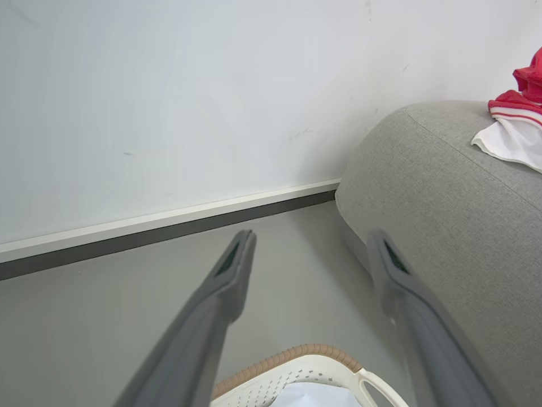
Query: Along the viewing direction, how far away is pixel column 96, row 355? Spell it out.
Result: three hundred ninety millimetres
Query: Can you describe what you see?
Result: My two gripper fingers reach over a grey floor, with a light-coloured basket below, a rounded grey upholstered seat holding red and white fabric on the right, and a pale wall behind.
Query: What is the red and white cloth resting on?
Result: The grey sofa-like furniture.
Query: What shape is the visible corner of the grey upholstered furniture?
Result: It is rounded.
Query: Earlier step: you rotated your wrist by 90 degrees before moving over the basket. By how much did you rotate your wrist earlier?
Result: I rotated my wrist by 90 degrees.
